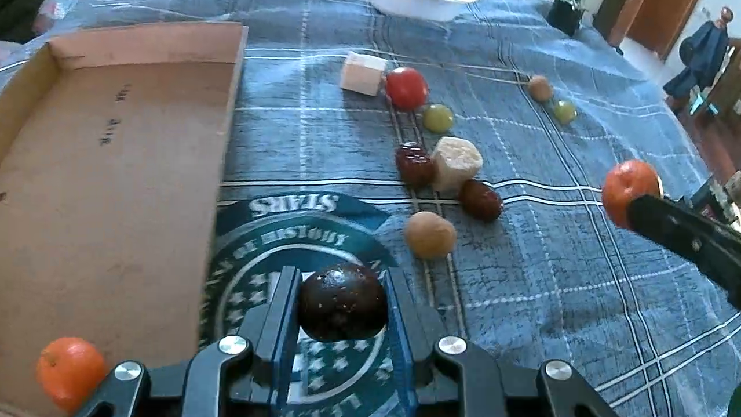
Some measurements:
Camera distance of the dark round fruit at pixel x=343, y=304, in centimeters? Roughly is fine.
11 centimeters.
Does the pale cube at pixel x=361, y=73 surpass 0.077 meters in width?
no
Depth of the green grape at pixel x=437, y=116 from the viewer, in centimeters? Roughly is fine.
That's 25 centimeters.
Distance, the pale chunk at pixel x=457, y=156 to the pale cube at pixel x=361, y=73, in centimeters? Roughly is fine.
Around 10 centimeters, point to point.
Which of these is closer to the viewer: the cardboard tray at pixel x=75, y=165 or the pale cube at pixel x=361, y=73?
The cardboard tray, I think.
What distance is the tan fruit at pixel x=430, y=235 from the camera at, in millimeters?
I'd estimate 180 millimeters.
